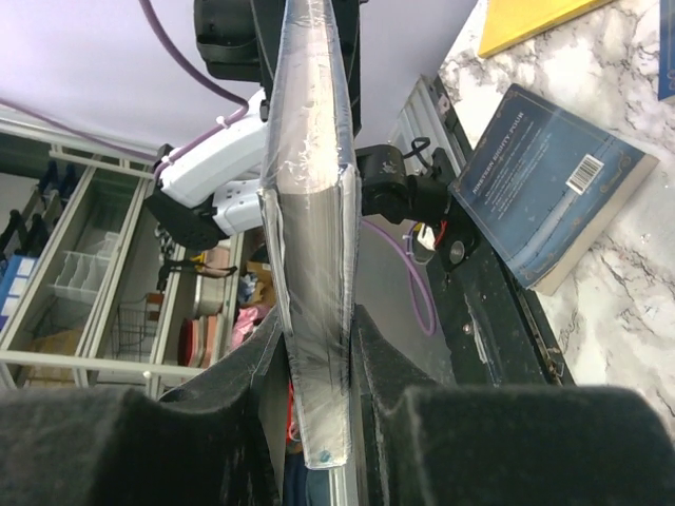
Operator: Report the depth value at point (49, 363).
[A] 81.1 cm [B] 37.8 cm [C] 173.9 cm [D] 373.2 cm
Robot: C
Operator: Compared to point (251, 130), how much farther from the lens is point (141, 209)?
[A] 982.1 cm [B] 454.3 cm [C] 210.2 cm [D] 97.2 cm
Robot: C
Operator: Under 18 cm from the camera, point (589, 342)?
[A] No [B] Yes
Robot: A
Operator: which is nearer, point (575, 445) or point (596, 348)
[A] point (596, 348) [B] point (575, 445)
Robot: B
Operator: At what distance from the camera does point (319, 219) appear?
[A] 5.8 cm [B] 8.3 cm
Robot: B
Operator: How far from point (596, 348) is point (575, 445)?
[A] 179.2 cm [B] 62.9 cm [C] 37.2 cm [D] 106.1 cm
Robot: C
Operator: Point (251, 130) and point (589, 342): distance?
[A] 314.7 cm [B] 156.1 cm [C] 77.5 cm [D] 38.4 cm
Robot: D
